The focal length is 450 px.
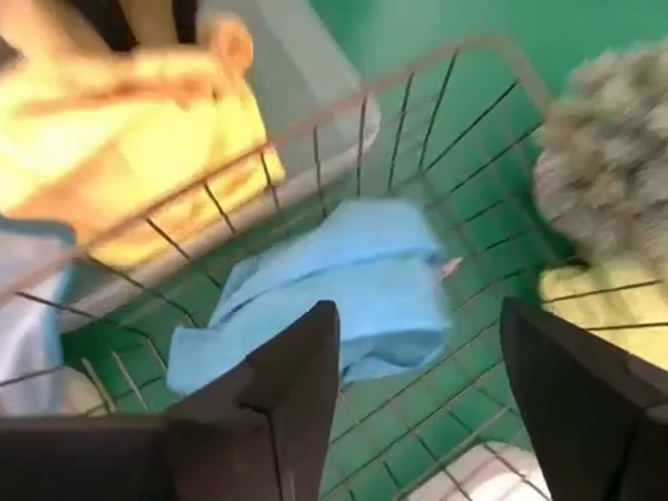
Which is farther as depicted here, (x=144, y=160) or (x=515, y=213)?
(x=515, y=213)

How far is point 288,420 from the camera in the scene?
66mm

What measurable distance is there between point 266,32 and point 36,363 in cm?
26.6

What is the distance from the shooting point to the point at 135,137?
241 mm

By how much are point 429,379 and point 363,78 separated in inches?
9.22

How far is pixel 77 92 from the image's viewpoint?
0.236m

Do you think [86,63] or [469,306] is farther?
[469,306]

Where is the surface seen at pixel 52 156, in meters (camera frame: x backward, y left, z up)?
(-0.234, 0.138, 0.046)

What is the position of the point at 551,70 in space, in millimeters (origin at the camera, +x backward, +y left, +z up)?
(-370, -187, 155)

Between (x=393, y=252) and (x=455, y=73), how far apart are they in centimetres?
18.4

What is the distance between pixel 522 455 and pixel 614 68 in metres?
0.240

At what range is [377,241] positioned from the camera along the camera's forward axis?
10.47 inches

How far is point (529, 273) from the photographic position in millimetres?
341

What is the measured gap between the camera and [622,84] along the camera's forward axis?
24.2 cm

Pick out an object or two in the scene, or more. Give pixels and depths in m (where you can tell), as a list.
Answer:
- green wire basket (390, 125)
- light blue towel (347, 290): 0.265 m

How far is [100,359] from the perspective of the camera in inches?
11.83

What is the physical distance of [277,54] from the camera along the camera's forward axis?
1.138 ft
